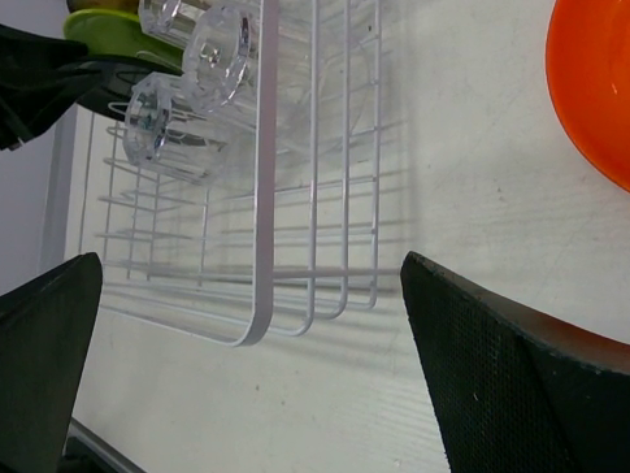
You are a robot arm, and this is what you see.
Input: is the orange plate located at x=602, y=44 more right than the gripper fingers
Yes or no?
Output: Yes
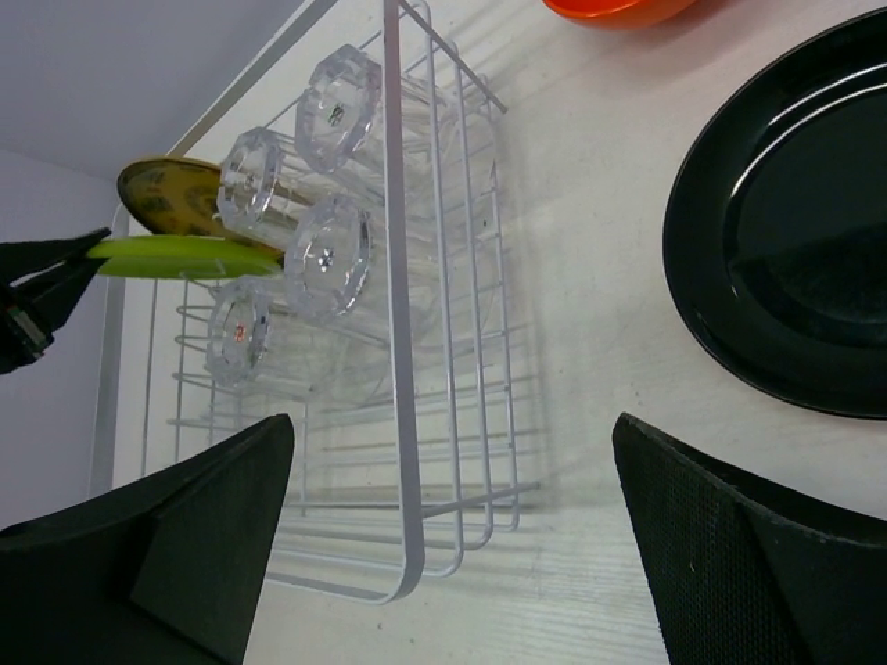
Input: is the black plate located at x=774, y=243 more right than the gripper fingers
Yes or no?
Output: Yes
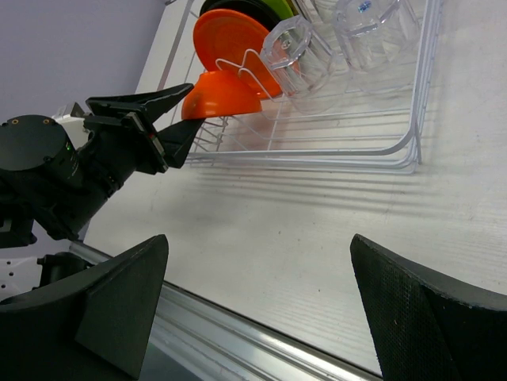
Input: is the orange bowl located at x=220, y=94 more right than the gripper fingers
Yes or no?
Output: No
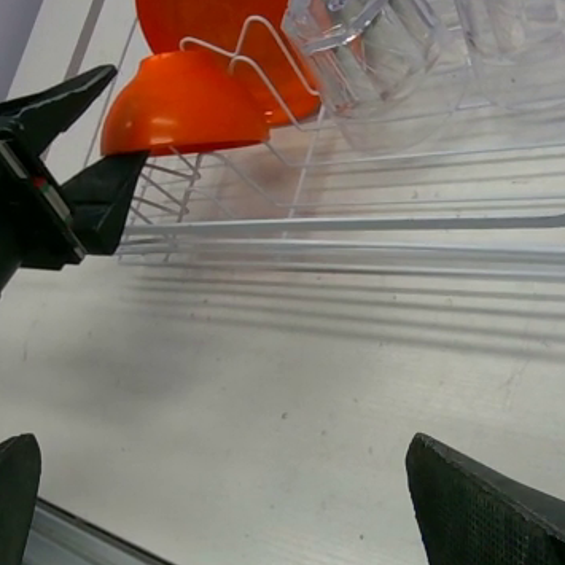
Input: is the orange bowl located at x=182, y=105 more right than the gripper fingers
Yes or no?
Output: No
